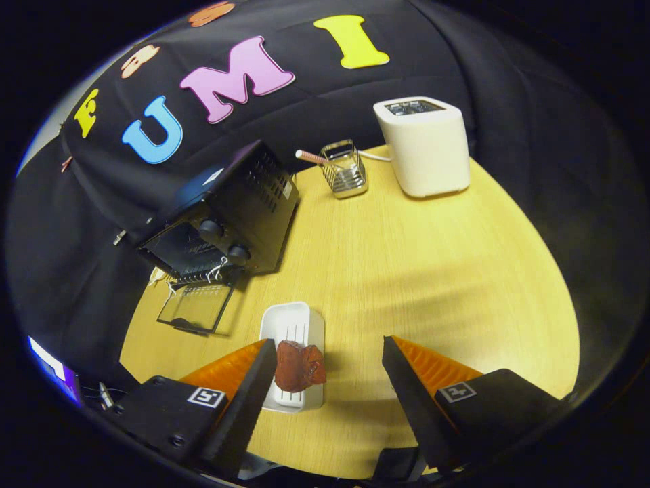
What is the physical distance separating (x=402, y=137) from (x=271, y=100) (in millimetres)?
556

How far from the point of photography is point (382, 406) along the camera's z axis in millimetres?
162

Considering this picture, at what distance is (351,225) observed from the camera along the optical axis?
376 millimetres

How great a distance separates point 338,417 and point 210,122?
0.954m

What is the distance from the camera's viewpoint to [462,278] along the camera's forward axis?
8.95 inches

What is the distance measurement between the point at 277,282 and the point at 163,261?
1.088ft

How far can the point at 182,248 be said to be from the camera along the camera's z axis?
0.502m

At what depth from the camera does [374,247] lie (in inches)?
12.62

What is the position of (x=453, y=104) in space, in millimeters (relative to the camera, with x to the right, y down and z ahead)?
(446, -569, 524)

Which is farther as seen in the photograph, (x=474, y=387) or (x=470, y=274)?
(x=470, y=274)

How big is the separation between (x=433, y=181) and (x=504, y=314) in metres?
0.241

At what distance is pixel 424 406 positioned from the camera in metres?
0.059

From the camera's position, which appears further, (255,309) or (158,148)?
(158,148)

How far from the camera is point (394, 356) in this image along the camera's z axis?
11.0cm

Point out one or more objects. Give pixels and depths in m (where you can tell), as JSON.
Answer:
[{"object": "food", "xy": [299, 366]}, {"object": "small wire basket", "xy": [344, 169]}, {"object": "white tray", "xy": [292, 324], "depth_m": 0.258}, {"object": "white toaster", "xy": [424, 146], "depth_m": 0.261}, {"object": "black toaster oven", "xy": [225, 210], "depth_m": 0.281}, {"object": "wooden table", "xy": [428, 271], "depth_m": 0.255}]

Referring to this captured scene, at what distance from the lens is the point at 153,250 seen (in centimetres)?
41.5

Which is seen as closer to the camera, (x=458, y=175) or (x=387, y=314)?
(x=387, y=314)

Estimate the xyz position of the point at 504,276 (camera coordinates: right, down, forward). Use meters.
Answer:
(0.216, 0.042, 0.199)
